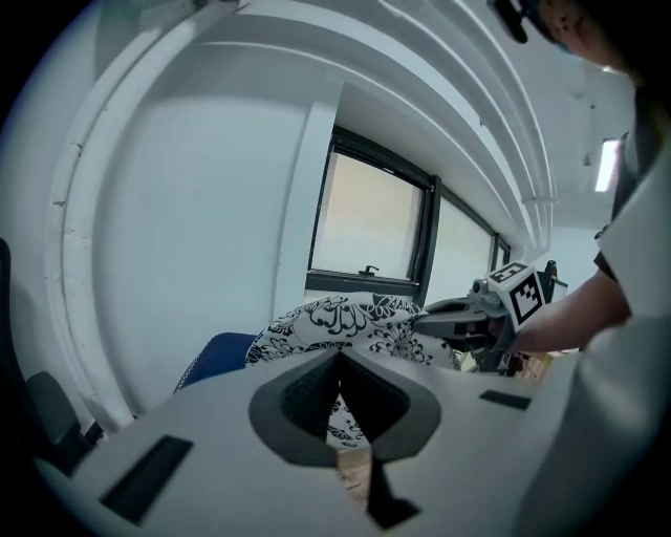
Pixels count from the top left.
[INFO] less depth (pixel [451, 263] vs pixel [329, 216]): pixel [329, 216]
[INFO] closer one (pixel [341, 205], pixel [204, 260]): pixel [204, 260]
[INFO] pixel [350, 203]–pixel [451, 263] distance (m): 1.162
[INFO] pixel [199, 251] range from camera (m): 0.388
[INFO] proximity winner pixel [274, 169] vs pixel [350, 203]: pixel [274, 169]
